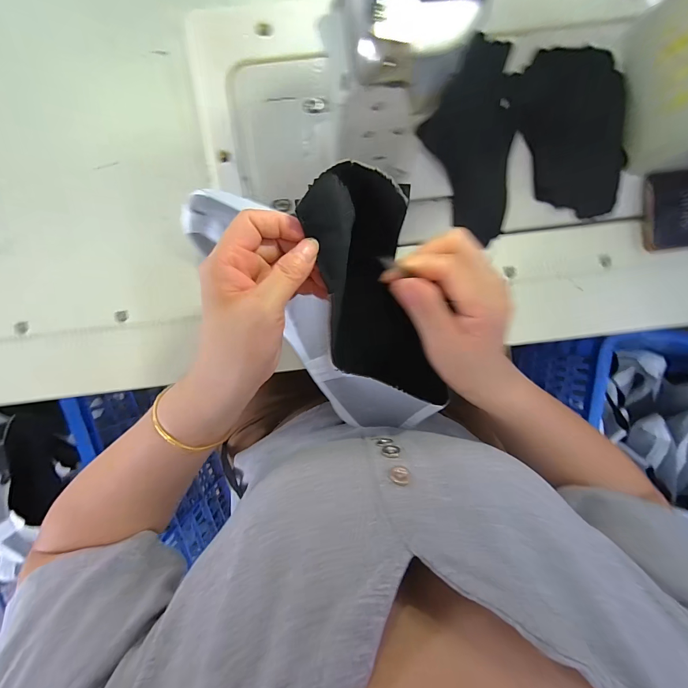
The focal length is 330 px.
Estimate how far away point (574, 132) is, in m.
0.301
